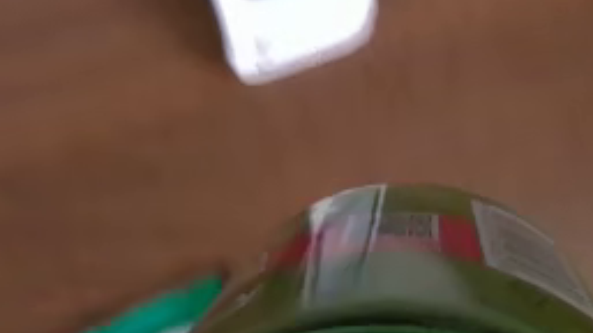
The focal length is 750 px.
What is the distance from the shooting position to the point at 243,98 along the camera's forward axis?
47.8cm

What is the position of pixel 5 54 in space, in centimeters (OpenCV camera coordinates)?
(-16.9, -6.7, 47.1)

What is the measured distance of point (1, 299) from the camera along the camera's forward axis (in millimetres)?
437

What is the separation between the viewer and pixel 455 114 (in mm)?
487

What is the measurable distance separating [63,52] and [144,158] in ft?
0.268

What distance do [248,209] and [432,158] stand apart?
121mm

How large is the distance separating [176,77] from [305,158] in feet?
0.307

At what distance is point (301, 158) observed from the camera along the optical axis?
472 mm

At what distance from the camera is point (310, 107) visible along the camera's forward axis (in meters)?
0.480

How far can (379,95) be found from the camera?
48.6 cm

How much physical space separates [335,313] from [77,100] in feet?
1.366

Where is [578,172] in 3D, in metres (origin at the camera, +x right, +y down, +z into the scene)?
(0.190, 0.004, 0.485)

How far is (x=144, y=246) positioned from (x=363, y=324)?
388mm

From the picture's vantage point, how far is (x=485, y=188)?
0.477m

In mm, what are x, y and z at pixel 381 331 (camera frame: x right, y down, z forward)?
(8, 16, 72)

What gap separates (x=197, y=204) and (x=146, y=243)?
3.6cm

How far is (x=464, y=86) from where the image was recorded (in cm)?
49.4

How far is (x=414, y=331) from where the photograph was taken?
2.83 inches
